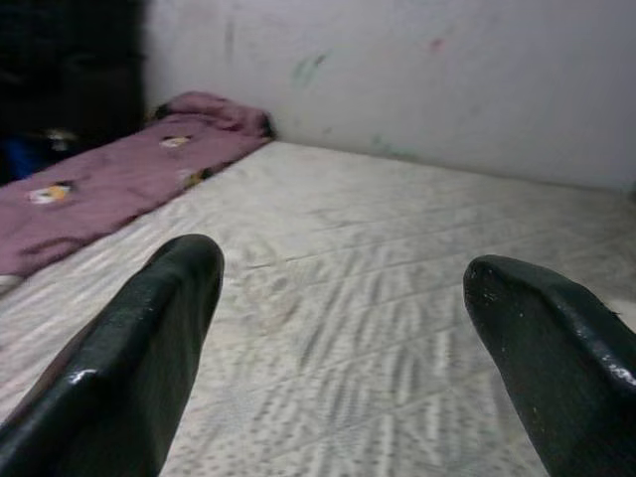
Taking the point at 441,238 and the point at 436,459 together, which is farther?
the point at 441,238

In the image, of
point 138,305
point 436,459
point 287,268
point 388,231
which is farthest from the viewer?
point 388,231

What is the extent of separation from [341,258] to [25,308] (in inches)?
22.28

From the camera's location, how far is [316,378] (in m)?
0.57

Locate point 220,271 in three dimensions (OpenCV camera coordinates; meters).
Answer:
(-0.025, 0.009, 0.103)

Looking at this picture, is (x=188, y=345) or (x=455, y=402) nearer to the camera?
(x=188, y=345)

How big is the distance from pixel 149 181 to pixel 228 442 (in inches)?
31.19

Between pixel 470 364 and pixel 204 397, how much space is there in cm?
39.4

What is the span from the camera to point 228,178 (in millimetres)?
1188

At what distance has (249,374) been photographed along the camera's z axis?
574 mm

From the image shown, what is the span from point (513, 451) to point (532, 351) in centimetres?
52.6

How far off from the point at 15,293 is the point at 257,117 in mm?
950

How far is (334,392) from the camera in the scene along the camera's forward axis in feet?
1.82

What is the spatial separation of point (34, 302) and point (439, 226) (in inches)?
33.86

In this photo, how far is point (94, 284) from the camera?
730 mm

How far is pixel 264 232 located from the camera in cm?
93.0

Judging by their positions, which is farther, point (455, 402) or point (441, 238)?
point (441, 238)

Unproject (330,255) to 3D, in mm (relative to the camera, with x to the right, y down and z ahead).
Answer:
(24, 38, 857)

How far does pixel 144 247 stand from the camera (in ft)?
2.77

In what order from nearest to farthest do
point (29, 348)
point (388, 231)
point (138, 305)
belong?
point (138, 305) → point (29, 348) → point (388, 231)

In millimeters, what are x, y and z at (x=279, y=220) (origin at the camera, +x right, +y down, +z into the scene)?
(-95, -44, 982)

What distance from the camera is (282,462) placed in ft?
1.52

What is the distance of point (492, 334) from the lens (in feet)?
0.30
